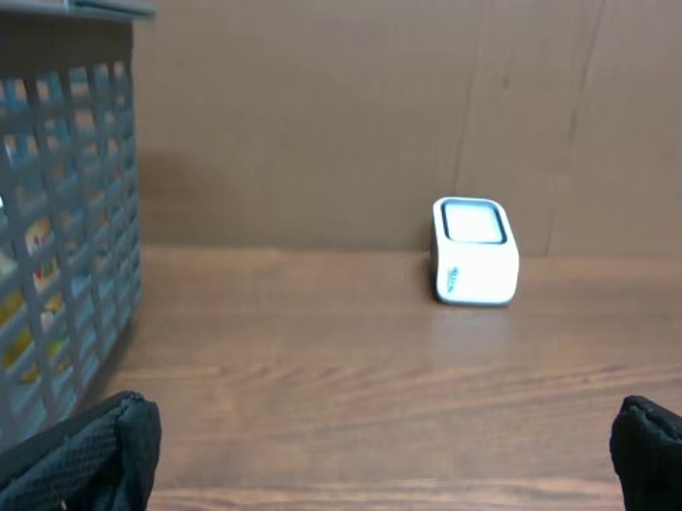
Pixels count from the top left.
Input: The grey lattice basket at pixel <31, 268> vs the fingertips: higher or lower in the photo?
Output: Higher
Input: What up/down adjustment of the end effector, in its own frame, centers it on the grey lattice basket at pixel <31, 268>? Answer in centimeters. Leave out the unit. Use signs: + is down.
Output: 3.4
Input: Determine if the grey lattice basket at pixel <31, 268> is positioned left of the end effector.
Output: Yes
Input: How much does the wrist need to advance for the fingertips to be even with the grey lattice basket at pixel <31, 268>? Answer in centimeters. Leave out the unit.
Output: 13.2
